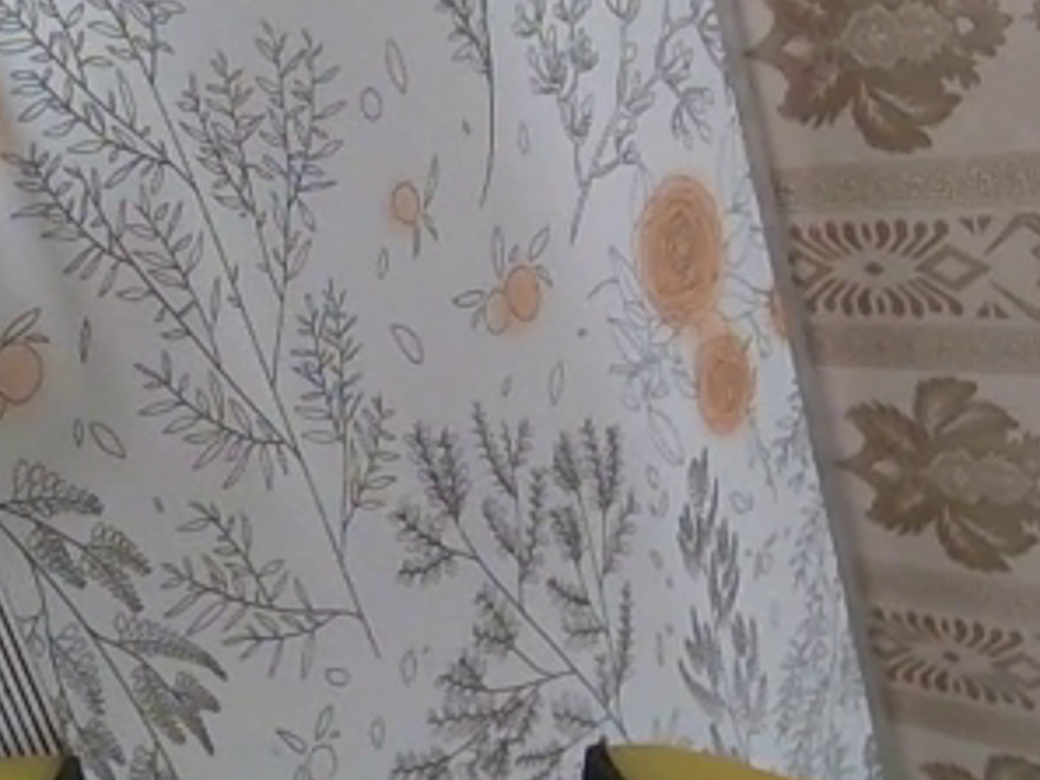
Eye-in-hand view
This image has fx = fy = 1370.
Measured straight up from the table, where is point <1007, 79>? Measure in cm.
Its height is 5.7 centimeters.
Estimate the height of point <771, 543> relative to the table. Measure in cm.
It's 0.0 centimeters up.
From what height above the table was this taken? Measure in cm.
The camera is at 20.3 centimeters.
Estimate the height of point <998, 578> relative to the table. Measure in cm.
It's 3.0 centimeters up.
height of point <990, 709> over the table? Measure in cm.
It's 1.9 centimeters up.
